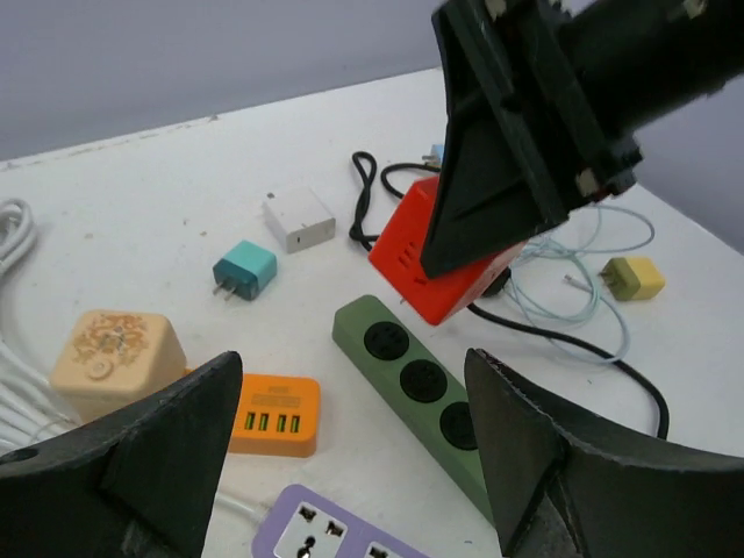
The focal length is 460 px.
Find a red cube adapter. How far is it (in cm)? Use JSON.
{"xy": [440, 297], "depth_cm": 23.8}
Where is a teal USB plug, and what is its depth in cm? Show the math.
Location: (247, 267)
Edge pixels: (226, 291), (264, 248)
Size in the image = sqrt((264 - 226)^2 + (291 - 248)^2) = 57 px
True size ≈ 5.1 cm
Depth = focal length * true size / size in the image = 460 * 5.1 / 57 = 41.2 cm
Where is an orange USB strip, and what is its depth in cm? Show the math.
Location: (277, 415)
Edge pixels: (272, 455), (277, 377)
Size in the image = sqrt((277 - 272)^2 + (455 - 377)^2) = 78 px
True size ≈ 5.4 cm
Depth = focal length * true size / size in the image = 460 * 5.4 / 78 = 31.8 cm
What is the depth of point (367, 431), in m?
0.347
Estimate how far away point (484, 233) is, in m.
0.203
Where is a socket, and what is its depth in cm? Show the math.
Location: (414, 384)
Edge pixels: (405, 425), (456, 382)
Size in the image = sqrt((456 - 405)^2 + (425 - 382)^2) = 67 px
True size ≈ 5.1 cm
Depth = focal length * true size / size in the image = 460 * 5.1 / 67 = 35.0 cm
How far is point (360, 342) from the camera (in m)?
0.364
